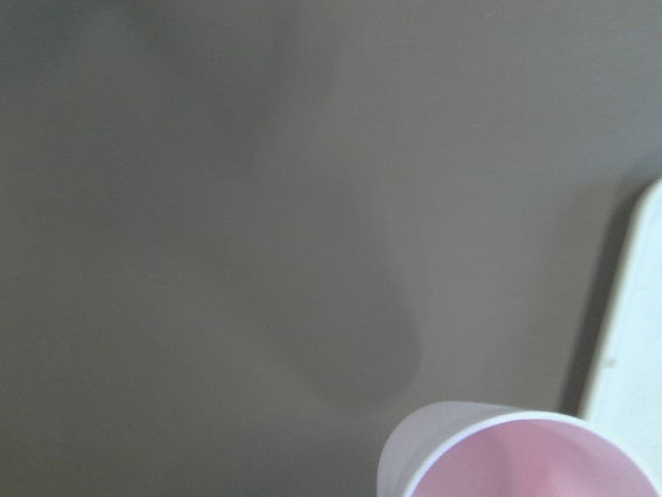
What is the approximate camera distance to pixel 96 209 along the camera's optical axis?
0.252 meters

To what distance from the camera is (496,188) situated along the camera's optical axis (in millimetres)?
264

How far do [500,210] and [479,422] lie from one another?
0.117 meters

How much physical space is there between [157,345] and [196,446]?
0.170 ft

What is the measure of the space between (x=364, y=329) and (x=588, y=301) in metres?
0.114

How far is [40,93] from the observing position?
0.247 meters

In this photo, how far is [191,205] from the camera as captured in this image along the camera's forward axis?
254mm

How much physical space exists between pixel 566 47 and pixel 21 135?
259 millimetres

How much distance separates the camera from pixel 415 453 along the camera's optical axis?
0.184 metres

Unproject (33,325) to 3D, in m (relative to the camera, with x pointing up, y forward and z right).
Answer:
(-0.035, 0.252, -0.136)

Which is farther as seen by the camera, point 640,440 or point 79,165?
point 640,440

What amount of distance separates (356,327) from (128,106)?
0.483 ft

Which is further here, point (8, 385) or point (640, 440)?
point (640, 440)

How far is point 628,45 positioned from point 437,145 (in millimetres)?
109

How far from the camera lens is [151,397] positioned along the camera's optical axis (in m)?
0.258

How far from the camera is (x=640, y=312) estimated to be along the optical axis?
0.269 metres

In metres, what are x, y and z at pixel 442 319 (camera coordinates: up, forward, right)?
(-0.035, 0.265, 0.055)

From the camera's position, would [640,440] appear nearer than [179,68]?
No

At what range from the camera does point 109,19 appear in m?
0.247

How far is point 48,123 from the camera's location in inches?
9.76

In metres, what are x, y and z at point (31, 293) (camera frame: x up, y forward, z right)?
(-0.021, 0.252, -0.137)
